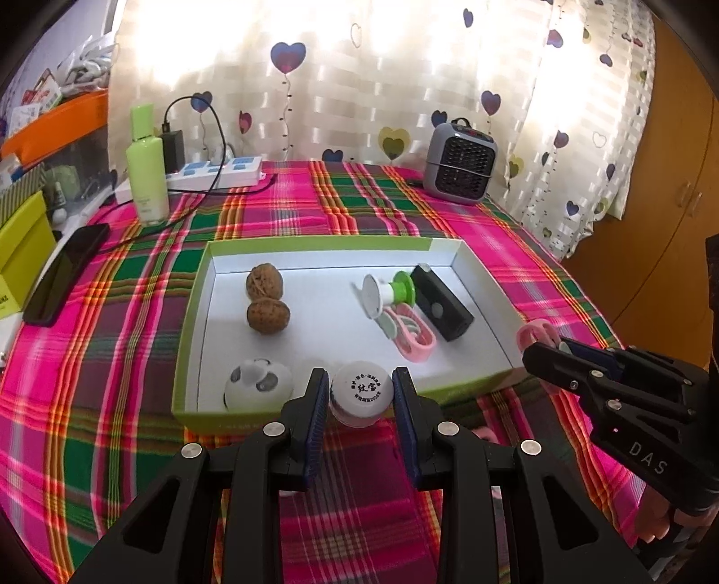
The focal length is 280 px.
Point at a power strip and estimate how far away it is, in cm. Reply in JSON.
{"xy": [211, 170], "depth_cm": 33.2}
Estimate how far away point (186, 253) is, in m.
0.234
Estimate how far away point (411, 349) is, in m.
0.185
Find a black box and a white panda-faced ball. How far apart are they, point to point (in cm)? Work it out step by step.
Black box: pixel (443, 303), depth ~ 20.6 cm
White panda-faced ball: pixel (259, 384), depth ~ 13.7 cm
Difference in the image plane ~ 12.6 cm
Depth difference = 20.6 - 13.7 = 6.9 cm
Distance = sqrt(difference in the image plane**2 + depth difference**2) = sqrt(12.6**2 + 6.9**2) = 14.4 cm
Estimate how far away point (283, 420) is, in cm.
8.3
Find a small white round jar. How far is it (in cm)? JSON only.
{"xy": [360, 395], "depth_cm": 10.7}
